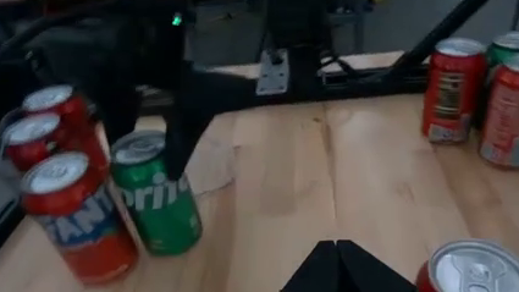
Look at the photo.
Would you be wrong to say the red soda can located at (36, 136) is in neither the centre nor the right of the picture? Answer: No
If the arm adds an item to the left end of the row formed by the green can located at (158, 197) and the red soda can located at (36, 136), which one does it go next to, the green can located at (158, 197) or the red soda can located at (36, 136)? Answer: The red soda can
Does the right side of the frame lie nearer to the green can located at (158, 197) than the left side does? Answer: No
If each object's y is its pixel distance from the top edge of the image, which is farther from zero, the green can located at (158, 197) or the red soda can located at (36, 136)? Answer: The green can
